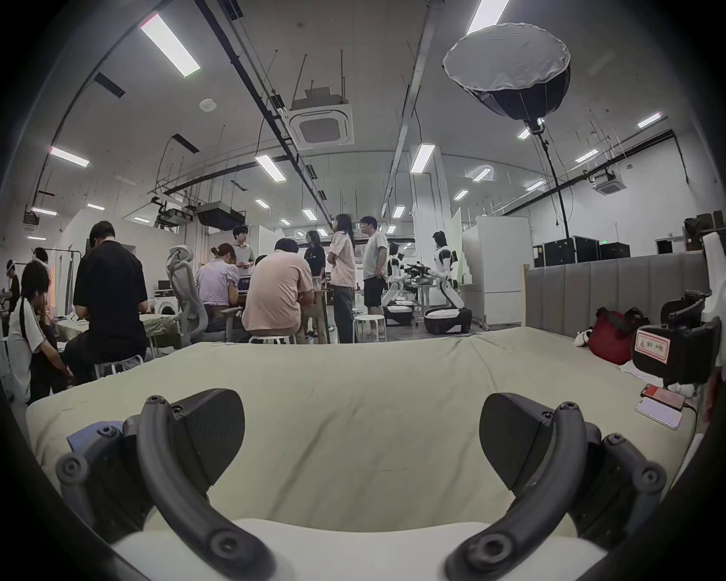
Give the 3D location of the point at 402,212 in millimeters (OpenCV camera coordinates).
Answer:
(1316, -2685, 6958)

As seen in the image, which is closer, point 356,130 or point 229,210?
point 356,130

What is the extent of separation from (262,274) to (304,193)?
6484mm

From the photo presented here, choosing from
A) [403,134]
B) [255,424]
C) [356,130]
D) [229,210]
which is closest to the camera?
[255,424]

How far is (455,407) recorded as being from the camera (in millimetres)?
418

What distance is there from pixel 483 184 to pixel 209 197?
936.7 cm

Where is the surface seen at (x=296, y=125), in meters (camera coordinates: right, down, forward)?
(-1.007, -2.491, 2.504)

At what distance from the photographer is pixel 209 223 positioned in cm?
558.0

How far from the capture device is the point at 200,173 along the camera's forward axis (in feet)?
16.310

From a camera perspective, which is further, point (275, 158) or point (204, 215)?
point (204, 215)

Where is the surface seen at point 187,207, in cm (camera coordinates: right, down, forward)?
(-552.9, -261.7, 494.9)

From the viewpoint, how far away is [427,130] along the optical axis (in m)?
4.662

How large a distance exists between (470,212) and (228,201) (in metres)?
8.587

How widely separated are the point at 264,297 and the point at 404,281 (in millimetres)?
2999

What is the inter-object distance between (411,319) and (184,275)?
346.4 centimetres

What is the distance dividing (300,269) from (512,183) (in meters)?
8.272

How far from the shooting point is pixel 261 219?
22.553 ft

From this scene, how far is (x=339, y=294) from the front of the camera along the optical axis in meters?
2.200

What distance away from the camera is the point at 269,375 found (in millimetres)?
650

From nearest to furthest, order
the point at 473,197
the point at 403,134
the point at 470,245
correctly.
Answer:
1. the point at 470,245
2. the point at 403,134
3. the point at 473,197

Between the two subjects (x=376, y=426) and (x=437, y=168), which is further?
(x=437, y=168)

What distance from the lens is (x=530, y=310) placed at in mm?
1011

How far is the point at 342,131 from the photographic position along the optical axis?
2803 mm
